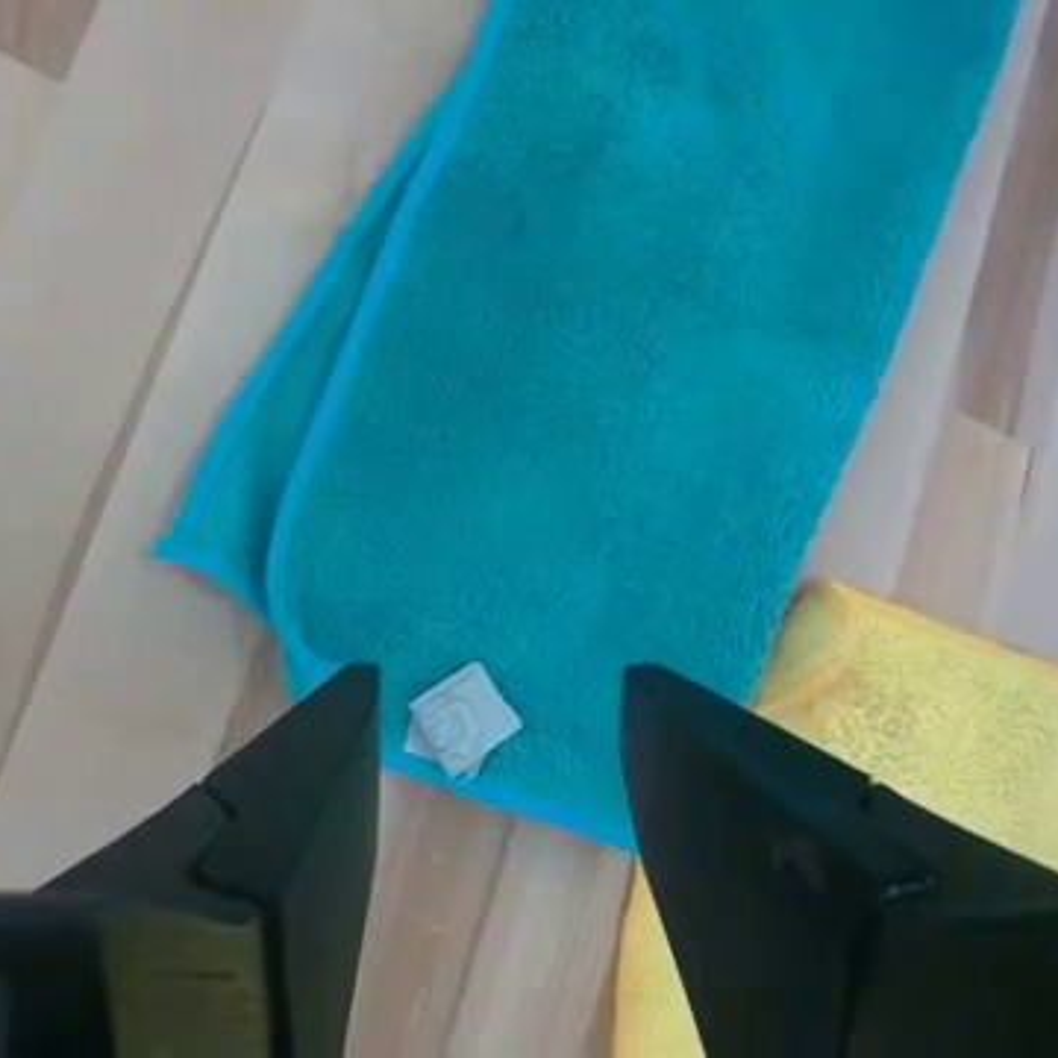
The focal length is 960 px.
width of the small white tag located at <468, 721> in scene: 2.6cm.
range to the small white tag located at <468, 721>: 23.4cm.
